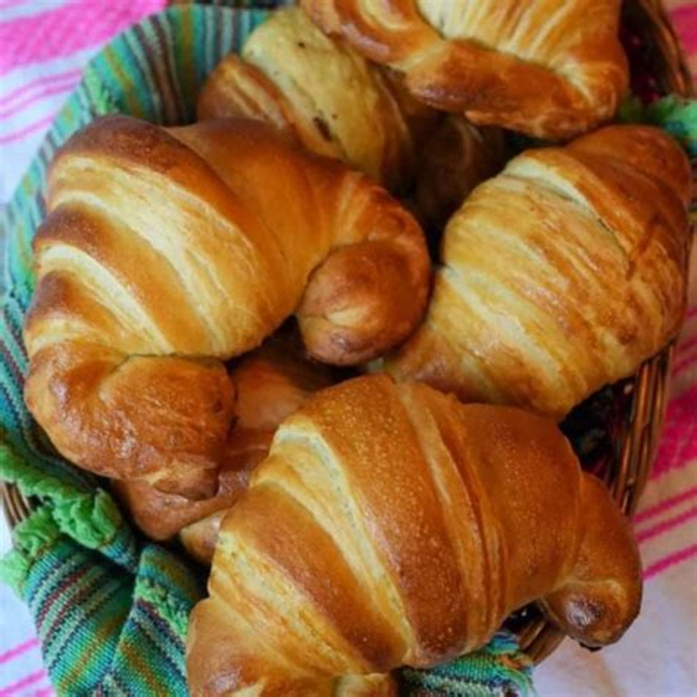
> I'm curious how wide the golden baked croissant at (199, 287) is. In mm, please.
118
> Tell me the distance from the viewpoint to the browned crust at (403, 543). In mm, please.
424
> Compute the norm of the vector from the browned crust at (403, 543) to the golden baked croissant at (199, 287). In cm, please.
10
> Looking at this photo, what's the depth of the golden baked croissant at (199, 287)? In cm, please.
46
